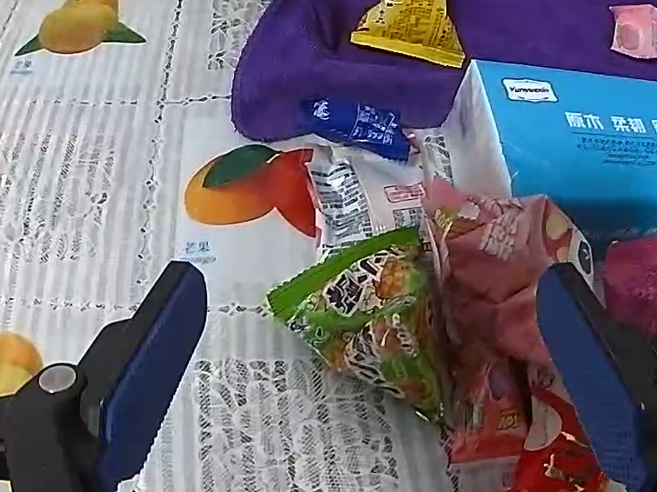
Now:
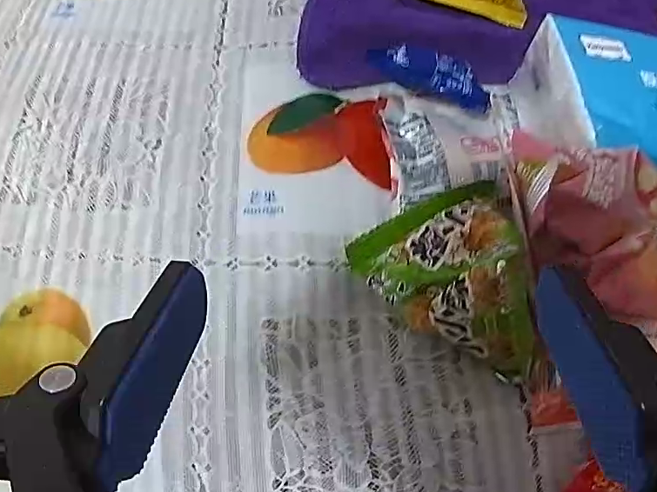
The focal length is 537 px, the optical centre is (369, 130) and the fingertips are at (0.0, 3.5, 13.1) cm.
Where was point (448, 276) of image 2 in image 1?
[360, 322]
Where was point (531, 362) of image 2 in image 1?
[448, 402]
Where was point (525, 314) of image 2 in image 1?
[435, 357]
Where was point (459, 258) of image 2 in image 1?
[371, 305]
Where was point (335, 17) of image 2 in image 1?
[265, 72]
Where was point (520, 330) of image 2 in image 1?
[429, 374]
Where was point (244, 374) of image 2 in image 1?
[178, 409]
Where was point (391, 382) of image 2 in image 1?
[314, 419]
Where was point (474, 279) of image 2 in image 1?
[376, 328]
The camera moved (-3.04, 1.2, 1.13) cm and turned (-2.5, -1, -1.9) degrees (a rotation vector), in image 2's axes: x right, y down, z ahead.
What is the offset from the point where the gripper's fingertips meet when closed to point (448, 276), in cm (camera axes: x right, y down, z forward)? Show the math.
In image 1: (360, 322)
Lens distortion: small
With the camera's turn undone = (360, 322) rotated by (2.5, 1, 1.9) degrees = (364, 296)
Shift in x = 364 − 448 = -84 px
Pixels from centre = 364 − 369 = -5 px
Depth = (focal length × move right − pixels from centre × move ahead) / shift = (537 × (-3.04) − (-5) × 1.13) / (-84) = (-1632.48 − (-5.65)) / (-84) = -1626.83 / (-84) = 19.4 cm
Right of the camera ≈ 2.9 cm
Down from the camera ≈ 5.4 cm
From the fingertips = (right, down, depth) − fingertips = (2.9, 5.4, 19.4) − (0.0, 3.5, 13.1) = (2.9, 1.9, 6.3) cm
Between the fingers? no
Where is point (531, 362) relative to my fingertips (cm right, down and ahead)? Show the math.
In image 1: (448, 402)
Lens distortion: too large to triangulate
Estimated depth ≈ 17.9 cm
Right of the camera ≈ 6.0 cm
Down from the camera ≈ 8.6 cm
From the fingertips = (right, down, depth) − fingertips = (6.0, 8.6, 17.9) − (0.0, 3.5, 13.1) = (6.0, 5.1, 4.8) cm
Between the fingers? no
